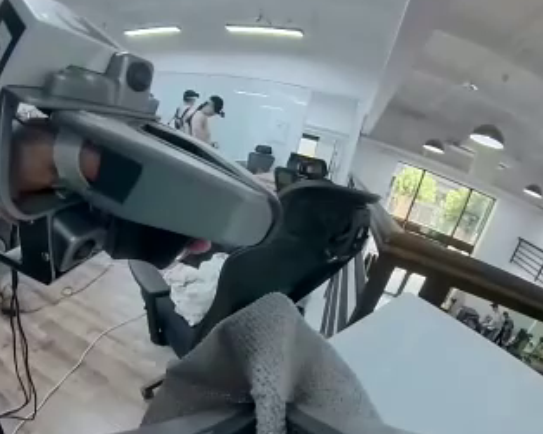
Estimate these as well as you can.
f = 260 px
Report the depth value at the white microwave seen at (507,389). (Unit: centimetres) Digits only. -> 14.5
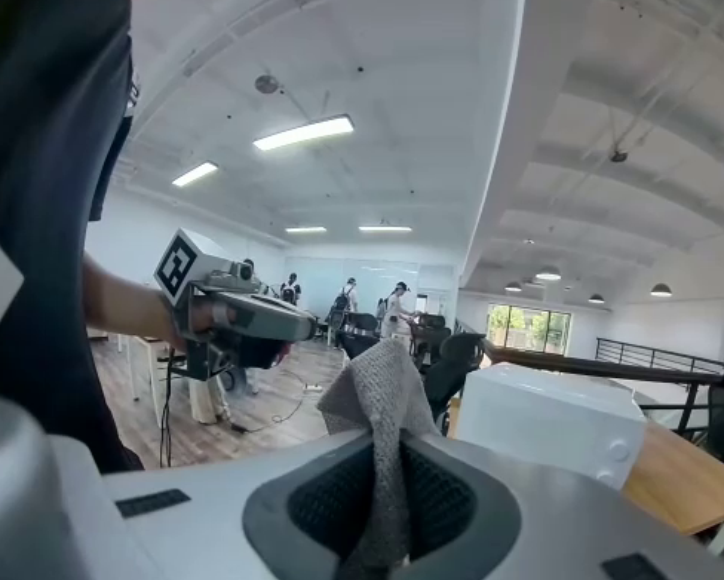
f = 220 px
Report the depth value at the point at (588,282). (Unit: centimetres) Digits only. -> 491.7
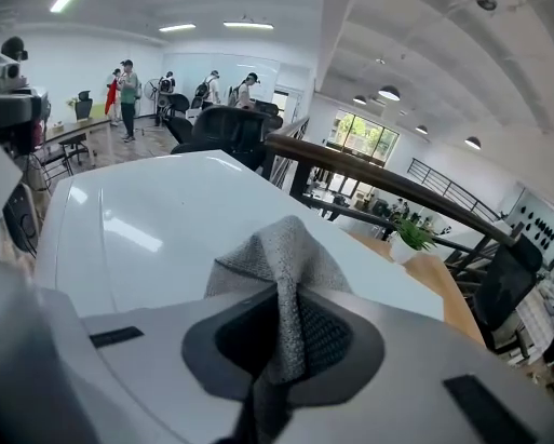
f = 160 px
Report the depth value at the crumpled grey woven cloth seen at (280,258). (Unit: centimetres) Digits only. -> 10.3
